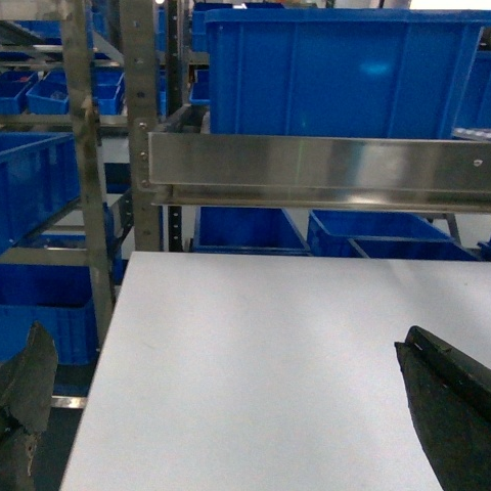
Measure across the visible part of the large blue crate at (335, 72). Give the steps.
Actual size: about 33.1 cm
Endpoints: (210, 70), (467, 75)
Apparent size = sqrt((467 - 210)^2 + (75 - 70)^2) = 257 px
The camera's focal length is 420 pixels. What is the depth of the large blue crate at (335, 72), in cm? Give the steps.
Depth = focal length * actual size / apparent size = 420 * 33.1 / 257 = 54.1 cm
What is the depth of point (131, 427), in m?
0.383
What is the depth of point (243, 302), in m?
0.552
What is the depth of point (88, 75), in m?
0.631
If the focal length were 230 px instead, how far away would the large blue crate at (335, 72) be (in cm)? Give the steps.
Depth = focal length * actual size / apparent size = 230 * 33.1 / 257 = 29.6 cm
